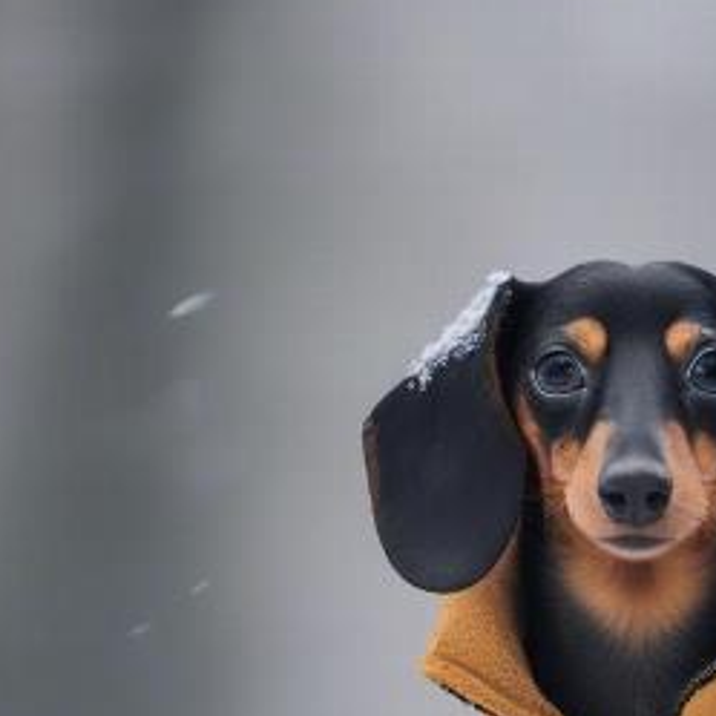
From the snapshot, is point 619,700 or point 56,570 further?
point 56,570

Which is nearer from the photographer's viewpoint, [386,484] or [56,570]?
[386,484]

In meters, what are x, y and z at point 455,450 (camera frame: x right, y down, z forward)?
(0.07, 0.07, 1.55)

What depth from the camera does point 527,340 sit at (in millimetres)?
1594

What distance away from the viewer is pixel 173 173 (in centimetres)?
374

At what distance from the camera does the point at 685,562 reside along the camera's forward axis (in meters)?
1.57

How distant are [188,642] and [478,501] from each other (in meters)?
2.15

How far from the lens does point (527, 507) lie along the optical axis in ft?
5.33

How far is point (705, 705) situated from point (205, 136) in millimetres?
2425

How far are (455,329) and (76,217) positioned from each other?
2.18 m

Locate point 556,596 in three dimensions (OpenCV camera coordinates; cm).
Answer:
(15, 18, 159)

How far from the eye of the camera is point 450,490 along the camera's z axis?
5.06ft

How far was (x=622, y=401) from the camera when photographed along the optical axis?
149cm

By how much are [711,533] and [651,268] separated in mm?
201

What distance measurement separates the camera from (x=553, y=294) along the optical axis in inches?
63.2

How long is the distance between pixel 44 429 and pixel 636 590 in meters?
2.21

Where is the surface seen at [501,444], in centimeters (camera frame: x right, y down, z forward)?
(10, 6, 155)

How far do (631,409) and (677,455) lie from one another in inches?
2.1

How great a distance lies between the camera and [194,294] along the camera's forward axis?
3748 millimetres

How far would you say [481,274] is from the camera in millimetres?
3688
